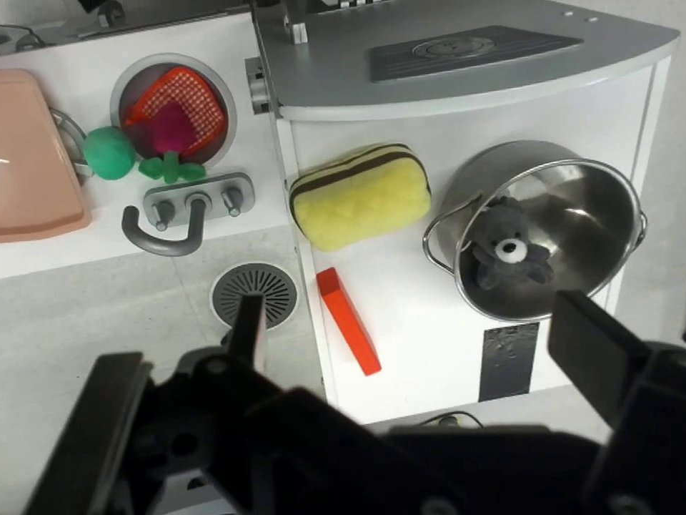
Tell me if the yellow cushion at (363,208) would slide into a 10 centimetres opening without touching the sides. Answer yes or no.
Yes.
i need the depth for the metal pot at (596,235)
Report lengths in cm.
35.7 centimetres.
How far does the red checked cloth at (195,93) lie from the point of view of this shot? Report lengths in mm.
706 millimetres.
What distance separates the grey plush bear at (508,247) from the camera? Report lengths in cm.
35.8 centimetres.
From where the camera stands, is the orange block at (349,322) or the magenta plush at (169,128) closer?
The orange block.
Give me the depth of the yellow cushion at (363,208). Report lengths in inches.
12.4 inches.
